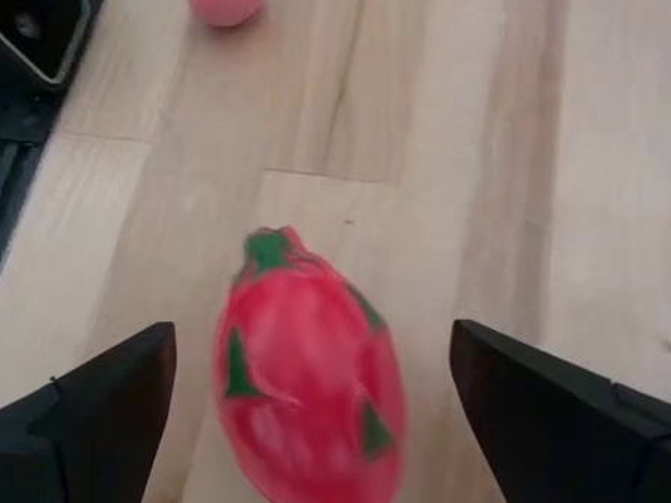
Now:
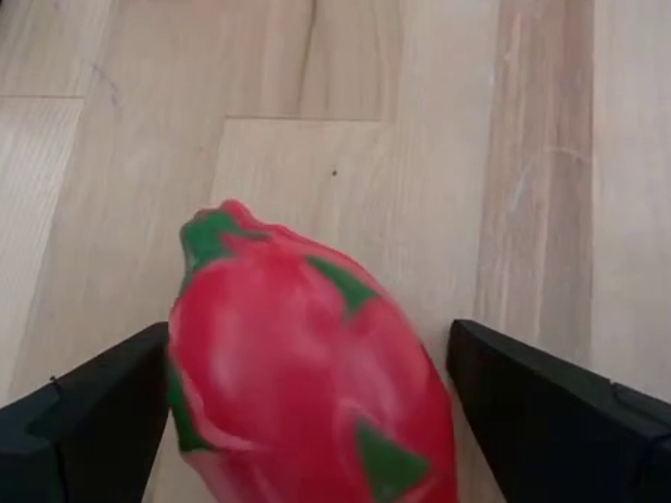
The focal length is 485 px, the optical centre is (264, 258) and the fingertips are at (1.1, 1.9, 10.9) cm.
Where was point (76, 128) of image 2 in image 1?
[142, 167]
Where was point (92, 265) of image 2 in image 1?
[148, 285]
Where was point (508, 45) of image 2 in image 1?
[492, 132]
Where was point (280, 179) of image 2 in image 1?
[307, 223]
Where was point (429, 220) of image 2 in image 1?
[422, 266]
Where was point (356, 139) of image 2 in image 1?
[369, 196]
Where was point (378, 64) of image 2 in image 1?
[390, 139]
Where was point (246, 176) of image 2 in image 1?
[279, 219]
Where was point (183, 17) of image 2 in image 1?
[236, 85]
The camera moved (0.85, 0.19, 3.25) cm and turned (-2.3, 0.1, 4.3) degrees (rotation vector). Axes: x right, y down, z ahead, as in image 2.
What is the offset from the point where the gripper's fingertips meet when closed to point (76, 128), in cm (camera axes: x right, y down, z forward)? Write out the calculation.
In image 1: (142, 167)
Lens distortion: small
Without the rotation = (142, 167) rotated by (2.3, -0.1, -4.3) degrees = (133, 156)
Disparity in x = 133 - 76 = 57 px
Pixels from centre = 133 - 264 = -131 px
Depth = (focal length * move right - pixels from centre * move ahead) / disparity = (485 * 0.85 - (-131) * 3.25) / 57 = (412.25 - (-425.75)) / 57 = 838 / 57 = 14.7 cm
Right of the camera = (x - centre x) * depth / focal length = (76 - 264) * 14.7 / 485 = -5.7 cm
Down from the camera = (y - centre y) * depth / focal length = (128 - 258) * 14.7 / 485 = -3.9 cm
Offset = (right, down, depth) - fingertips = (-5.7, -3.9, 14.7) - (1.1, 1.9, 10.9) = (-6.8, -5.8, 3.8) cm
Would the fingertips close on that exact spot? no
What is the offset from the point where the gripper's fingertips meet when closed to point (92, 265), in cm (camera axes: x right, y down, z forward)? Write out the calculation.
In image 1: (148, 285)
Lens distortion: small
Without the rotation = (148, 285) rotated by (2.3, -0.1, -4.3) degrees = (149, 274)
Disparity in x = 149 - 92 = 57 px
Pixels from centre = 149 - 264 = -115 px
Depth = (focal length * move right - pixels from centre * move ahead) / disparity = (485 * 0.85 - (-115) * 3.25) / 57 = (412.25 - (-373.75)) / 57 = 786 / 57 = 13.8 cm
Right of the camera = (x - centre x) * depth / focal length = (92 - 264) * 13.8 / 485 = -4.9 cm
Down from the camera = (y - centre y) * depth / focal length = (265 - 258) * 13.8 / 485 = 0.2 cm
Offset = (right, down, depth) - fingertips = (-4.9, 0.2, 13.8) - (1.1, 1.9, 10.9) = (-6.0, -1.7, 2.9) cm
Would the fingertips close on that exact spot? no
